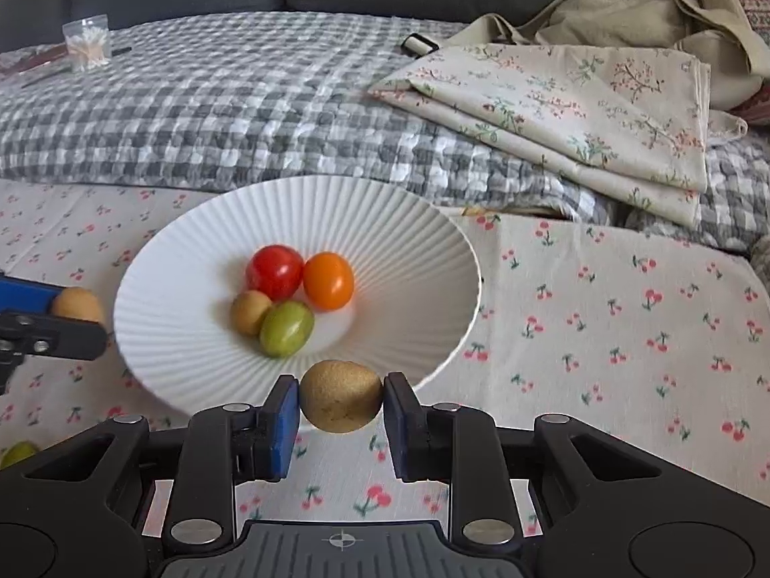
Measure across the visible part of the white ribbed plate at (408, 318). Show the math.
Physical span ≈ 21.0 cm
Edge pixels: (114, 311), (478, 268)
Span in pixels = sqrt((478 - 114)^2 + (311 - 268)^2) = 367 px
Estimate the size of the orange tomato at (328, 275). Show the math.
Physical span ≈ 3.5 cm
Edge pixels: (328, 252), (328, 310)
Span in pixels = 310 - 252 = 58 px
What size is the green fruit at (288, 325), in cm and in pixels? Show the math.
Physical span ≈ 3.4 cm
Edge pixels: (264, 350), (307, 307)
Span in pixels = sqrt((307 - 264)^2 + (350 - 307)^2) = 61 px
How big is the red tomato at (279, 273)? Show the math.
Physical span ≈ 3.4 cm
Edge pixels: (251, 259), (300, 284)
Span in pixels = sqrt((300 - 251)^2 + (284 - 259)^2) = 55 px
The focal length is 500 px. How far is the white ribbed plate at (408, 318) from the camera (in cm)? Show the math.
Distance from the camera = focal length * physical span / span in pixels = 500 * 21.0 / 367 = 28.6 cm
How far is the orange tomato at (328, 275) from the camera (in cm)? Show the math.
Distance from the camera = focal length * physical span / span in pixels = 500 * 3.5 / 58 = 30.2 cm
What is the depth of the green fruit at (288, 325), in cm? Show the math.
Distance from the camera = focal length * physical span / span in pixels = 500 * 3.4 / 61 = 27.9 cm
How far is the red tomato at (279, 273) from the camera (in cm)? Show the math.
Distance from the camera = focal length * physical span / span in pixels = 500 * 3.4 / 55 = 30.9 cm
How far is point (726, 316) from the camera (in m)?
0.25
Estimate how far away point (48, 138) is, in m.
0.48
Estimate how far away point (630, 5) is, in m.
0.51
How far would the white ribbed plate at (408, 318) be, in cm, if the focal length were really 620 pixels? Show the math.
Distance from the camera = focal length * physical span / span in pixels = 620 * 21.0 / 367 = 35.5 cm
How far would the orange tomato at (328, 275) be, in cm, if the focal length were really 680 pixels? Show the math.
Distance from the camera = focal length * physical span / span in pixels = 680 * 3.5 / 58 = 41.0 cm
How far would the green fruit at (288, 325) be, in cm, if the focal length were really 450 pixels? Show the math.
Distance from the camera = focal length * physical span / span in pixels = 450 * 3.4 / 61 = 25.1 cm
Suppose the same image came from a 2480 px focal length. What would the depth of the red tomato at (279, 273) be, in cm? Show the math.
Distance from the camera = focal length * physical span / span in pixels = 2480 * 3.4 / 55 = 153.3 cm
